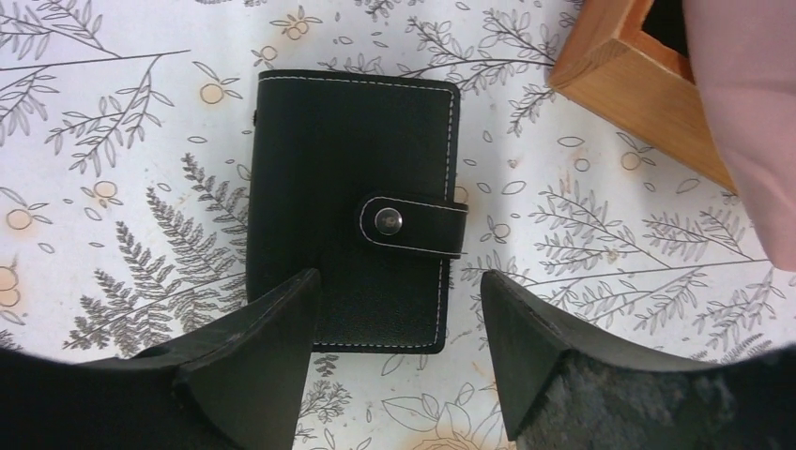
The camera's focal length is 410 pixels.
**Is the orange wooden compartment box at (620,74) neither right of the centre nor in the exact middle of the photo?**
No.

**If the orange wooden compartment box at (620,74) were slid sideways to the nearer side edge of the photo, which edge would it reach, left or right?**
Right.

